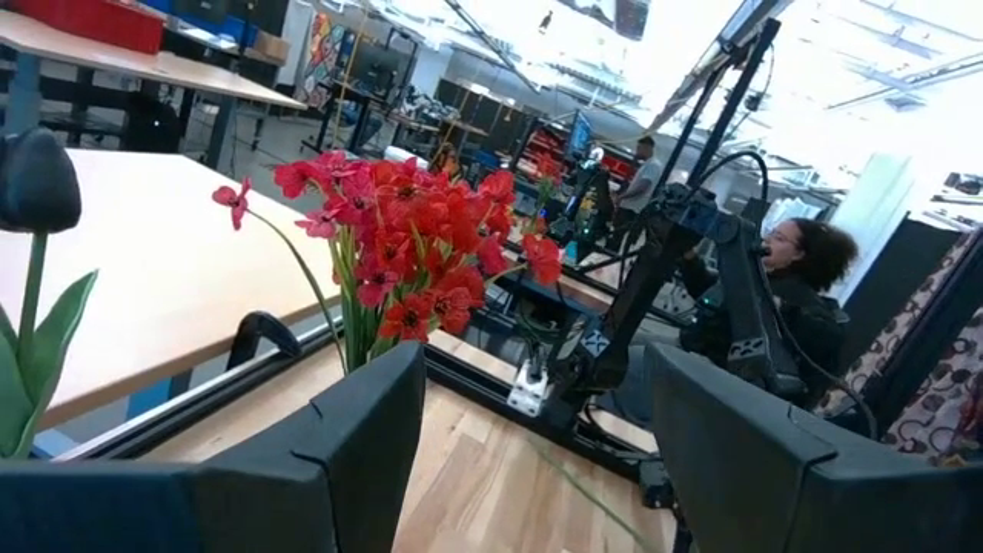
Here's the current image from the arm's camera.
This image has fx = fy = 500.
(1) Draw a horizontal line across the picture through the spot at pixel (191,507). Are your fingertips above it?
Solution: yes
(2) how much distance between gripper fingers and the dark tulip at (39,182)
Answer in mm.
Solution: 232
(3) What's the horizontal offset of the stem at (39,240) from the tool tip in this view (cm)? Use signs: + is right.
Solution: -21.0
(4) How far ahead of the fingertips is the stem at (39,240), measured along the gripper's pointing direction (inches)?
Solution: 4.4
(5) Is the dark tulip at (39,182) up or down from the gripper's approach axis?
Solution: up
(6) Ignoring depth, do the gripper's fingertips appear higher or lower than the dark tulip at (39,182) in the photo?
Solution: lower
